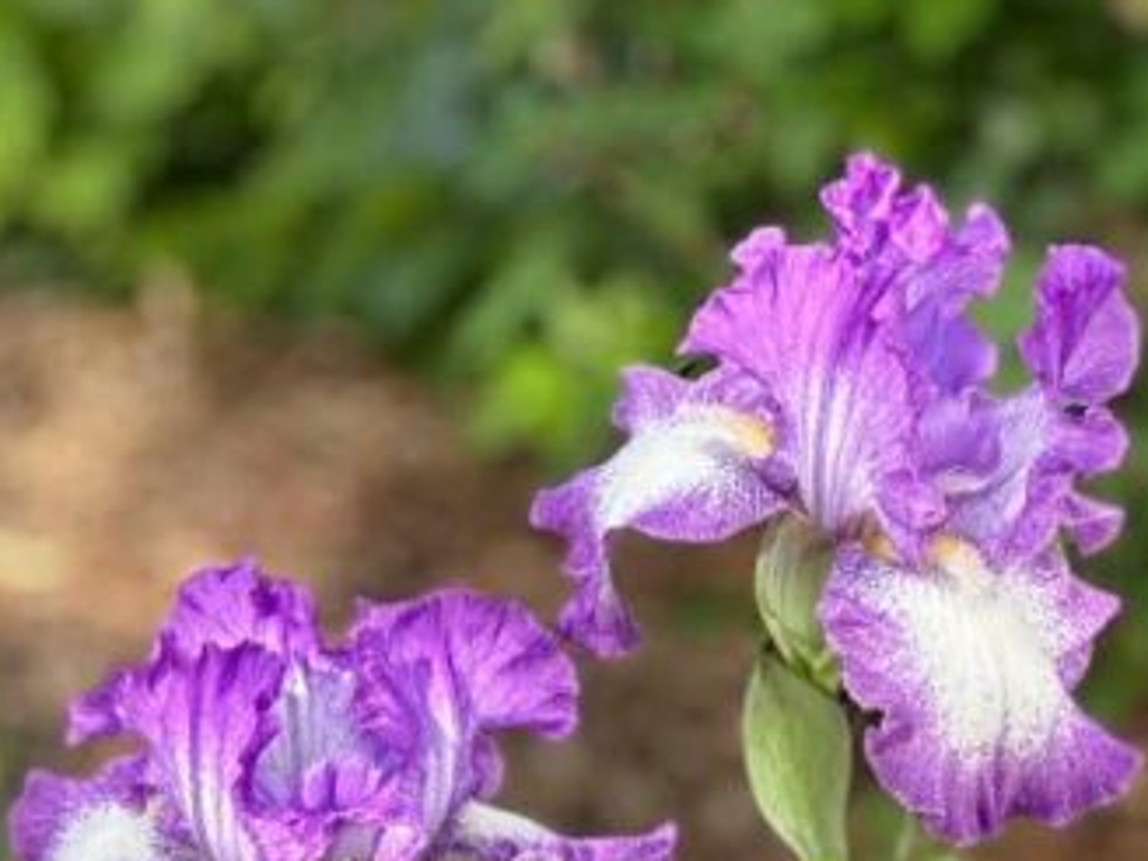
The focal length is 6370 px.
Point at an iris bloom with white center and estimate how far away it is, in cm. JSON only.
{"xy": [327, 820], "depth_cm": 118.0}
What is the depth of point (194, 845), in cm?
119.2
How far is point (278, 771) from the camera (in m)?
1.190
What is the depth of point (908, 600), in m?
1.175
